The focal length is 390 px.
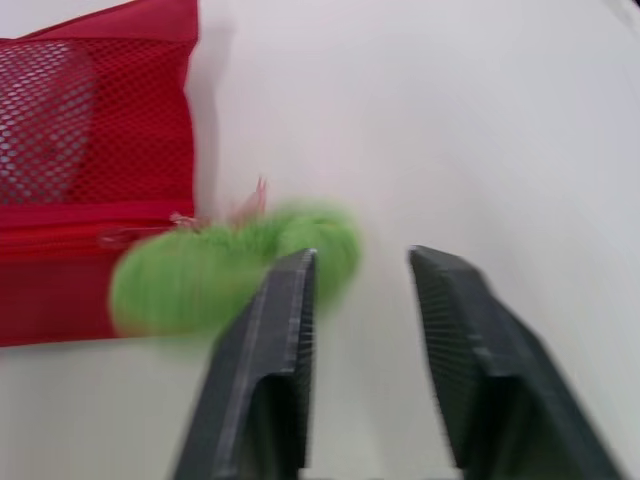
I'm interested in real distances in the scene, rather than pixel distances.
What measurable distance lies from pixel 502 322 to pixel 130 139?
14.6 cm

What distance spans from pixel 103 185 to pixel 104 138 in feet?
0.068

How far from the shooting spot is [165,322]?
0.359ft

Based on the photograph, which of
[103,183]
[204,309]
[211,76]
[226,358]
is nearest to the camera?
[226,358]

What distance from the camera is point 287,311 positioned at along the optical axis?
6.7 cm

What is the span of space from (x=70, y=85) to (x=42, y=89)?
0.010m

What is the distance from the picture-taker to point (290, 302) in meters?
0.069

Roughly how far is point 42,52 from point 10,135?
45 millimetres

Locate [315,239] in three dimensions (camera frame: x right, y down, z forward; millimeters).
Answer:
(-2, 0, 114)

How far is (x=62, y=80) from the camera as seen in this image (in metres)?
0.156

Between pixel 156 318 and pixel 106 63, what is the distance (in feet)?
0.390

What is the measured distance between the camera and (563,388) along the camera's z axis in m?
0.060

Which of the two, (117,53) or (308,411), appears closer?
(308,411)

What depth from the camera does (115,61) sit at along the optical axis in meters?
0.164

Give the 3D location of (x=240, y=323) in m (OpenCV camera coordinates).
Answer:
(-0.014, 0.014, 0.066)

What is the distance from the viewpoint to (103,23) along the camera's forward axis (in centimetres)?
17.2

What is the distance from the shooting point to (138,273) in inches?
4.36

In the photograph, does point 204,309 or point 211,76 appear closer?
point 204,309

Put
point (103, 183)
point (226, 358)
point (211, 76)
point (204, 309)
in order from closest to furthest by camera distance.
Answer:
point (226, 358)
point (204, 309)
point (103, 183)
point (211, 76)

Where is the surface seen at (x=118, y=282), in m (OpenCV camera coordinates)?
(-0.059, 0.012, 0.112)

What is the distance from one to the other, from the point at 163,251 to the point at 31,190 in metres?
0.065

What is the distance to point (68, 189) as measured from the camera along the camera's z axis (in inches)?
5.44

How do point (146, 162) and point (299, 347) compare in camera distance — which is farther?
point (146, 162)
